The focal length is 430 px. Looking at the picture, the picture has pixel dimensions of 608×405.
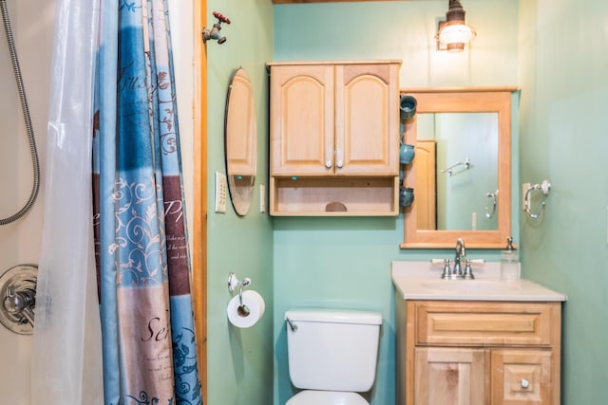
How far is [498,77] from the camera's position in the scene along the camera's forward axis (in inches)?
92.0

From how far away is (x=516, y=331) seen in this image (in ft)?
5.84

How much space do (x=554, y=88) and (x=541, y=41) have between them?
0.95 ft

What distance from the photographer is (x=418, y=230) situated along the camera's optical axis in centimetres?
234

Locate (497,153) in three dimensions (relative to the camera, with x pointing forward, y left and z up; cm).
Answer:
(231, -105, 27)

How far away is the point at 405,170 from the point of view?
234cm

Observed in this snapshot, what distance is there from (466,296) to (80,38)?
164 cm

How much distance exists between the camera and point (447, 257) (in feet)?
7.69

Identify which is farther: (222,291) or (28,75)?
(222,291)

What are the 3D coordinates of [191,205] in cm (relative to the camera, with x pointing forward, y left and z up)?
(121, 32, -1)

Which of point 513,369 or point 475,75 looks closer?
point 513,369

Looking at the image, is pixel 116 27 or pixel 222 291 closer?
pixel 116 27

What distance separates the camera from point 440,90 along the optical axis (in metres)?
2.32

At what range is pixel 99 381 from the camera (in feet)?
2.90

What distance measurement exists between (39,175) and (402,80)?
194cm

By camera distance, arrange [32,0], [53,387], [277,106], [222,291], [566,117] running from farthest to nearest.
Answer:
[277,106], [566,117], [222,291], [32,0], [53,387]

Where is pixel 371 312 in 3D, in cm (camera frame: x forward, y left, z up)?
(235, -37, -60)

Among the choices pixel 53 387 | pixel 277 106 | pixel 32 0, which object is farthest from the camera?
pixel 277 106

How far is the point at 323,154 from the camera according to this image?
7.23 ft

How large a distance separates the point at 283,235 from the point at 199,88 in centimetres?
133

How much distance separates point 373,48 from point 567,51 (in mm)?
985

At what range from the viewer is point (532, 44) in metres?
2.11

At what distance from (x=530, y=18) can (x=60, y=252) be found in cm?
231
